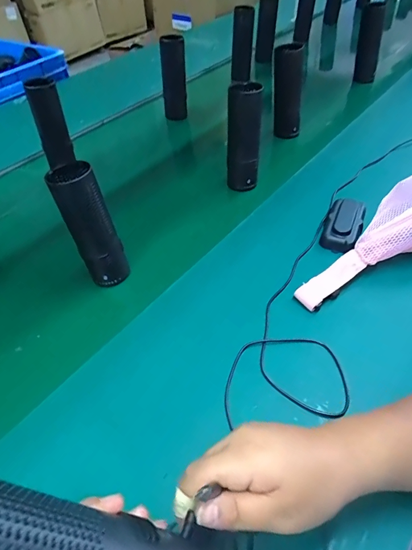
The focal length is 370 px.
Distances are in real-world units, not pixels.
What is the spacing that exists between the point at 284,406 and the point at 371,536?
124 mm

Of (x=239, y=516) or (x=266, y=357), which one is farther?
(x=266, y=357)

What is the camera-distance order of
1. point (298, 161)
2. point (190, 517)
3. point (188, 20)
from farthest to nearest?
1. point (188, 20)
2. point (298, 161)
3. point (190, 517)

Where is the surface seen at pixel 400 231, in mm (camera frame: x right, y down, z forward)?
(249, -56, 470)

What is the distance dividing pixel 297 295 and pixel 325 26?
4.370 ft

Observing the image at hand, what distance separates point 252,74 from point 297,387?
98.5 cm

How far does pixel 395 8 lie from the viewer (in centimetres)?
166.5

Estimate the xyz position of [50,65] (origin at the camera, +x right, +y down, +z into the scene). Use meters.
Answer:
(-0.486, -0.654, 1.144)

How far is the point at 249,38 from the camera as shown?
967mm

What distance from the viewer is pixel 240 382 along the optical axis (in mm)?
396

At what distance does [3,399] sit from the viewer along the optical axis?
0.808 meters

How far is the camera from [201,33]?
1260mm

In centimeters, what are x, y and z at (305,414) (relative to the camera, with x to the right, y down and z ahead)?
(10.0, 14.1, 37.0)

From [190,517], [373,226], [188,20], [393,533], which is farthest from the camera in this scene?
[188,20]

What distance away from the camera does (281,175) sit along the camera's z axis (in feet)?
2.739

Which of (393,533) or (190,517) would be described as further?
(393,533)

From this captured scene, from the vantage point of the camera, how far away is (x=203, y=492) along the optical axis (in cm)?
21.9

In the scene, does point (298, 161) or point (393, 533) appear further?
point (298, 161)

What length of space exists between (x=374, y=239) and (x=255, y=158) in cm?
24.4

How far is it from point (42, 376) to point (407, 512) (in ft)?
2.556

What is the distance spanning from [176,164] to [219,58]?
514 millimetres

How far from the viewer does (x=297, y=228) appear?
598mm

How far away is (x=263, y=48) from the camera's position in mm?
1063
